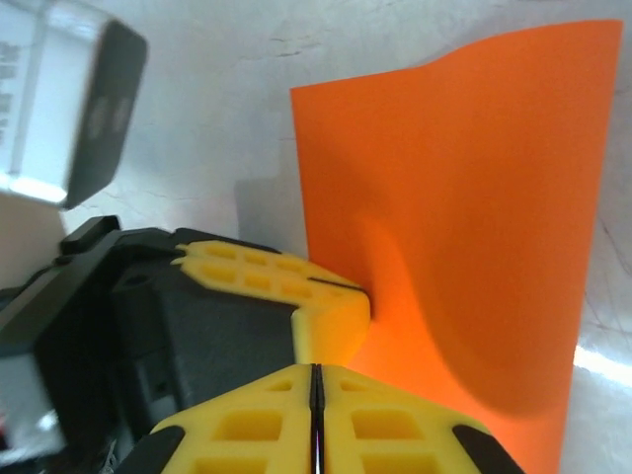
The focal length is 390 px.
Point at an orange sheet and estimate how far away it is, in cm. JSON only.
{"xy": [450, 170], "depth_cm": 10.5}
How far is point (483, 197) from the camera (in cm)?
10.1
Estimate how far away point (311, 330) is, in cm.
10.6
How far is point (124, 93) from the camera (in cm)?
10.2
